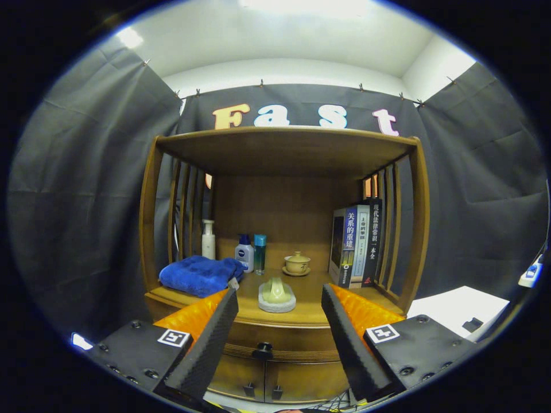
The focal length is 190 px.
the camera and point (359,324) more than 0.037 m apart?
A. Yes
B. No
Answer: A
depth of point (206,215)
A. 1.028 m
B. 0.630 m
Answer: B
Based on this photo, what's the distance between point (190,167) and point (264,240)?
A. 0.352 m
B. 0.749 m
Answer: A
